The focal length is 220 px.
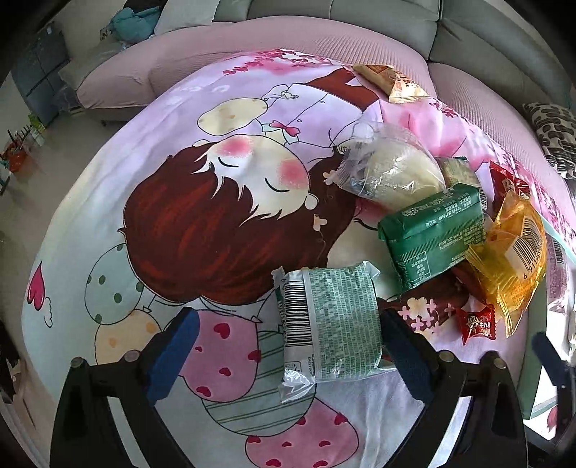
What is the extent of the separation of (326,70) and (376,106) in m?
0.105

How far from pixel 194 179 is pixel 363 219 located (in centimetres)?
12.8

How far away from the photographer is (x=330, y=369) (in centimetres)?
9.0

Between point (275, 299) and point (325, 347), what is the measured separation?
4.4cm

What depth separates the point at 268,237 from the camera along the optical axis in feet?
0.463

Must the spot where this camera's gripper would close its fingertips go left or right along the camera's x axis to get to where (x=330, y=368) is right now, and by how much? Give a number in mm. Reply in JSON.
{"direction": "right", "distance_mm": 20}

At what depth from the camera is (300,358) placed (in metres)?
0.092

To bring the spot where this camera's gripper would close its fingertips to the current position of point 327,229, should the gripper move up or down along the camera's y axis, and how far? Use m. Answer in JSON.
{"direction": "up", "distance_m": 0.047}

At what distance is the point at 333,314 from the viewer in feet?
0.334

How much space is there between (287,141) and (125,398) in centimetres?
18.9

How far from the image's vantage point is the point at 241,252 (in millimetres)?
136

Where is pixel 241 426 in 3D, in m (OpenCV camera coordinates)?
(-0.027, 0.107, 0.098)

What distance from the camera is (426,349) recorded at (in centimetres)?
6.8

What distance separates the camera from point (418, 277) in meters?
0.115

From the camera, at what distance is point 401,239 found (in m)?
0.109

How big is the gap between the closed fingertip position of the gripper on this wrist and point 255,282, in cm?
2.3

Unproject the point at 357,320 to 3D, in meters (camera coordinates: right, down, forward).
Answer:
(0.034, 0.036, 0.100)

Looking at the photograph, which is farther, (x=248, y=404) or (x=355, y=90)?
(x=355, y=90)

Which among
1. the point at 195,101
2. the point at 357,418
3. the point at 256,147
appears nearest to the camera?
the point at 357,418

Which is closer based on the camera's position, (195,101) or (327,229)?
(327,229)

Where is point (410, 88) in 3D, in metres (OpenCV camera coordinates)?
(0.153, -0.198, 0.188)

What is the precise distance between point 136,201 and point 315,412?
0.635 feet

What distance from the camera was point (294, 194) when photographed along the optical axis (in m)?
0.153

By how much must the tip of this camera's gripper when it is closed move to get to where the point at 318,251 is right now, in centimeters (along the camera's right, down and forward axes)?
(2.0, -3.2, 0.9)

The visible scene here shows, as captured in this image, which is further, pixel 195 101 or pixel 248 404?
pixel 195 101

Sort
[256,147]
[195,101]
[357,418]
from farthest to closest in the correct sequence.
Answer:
[195,101] > [256,147] > [357,418]

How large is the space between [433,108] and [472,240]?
0.769 ft
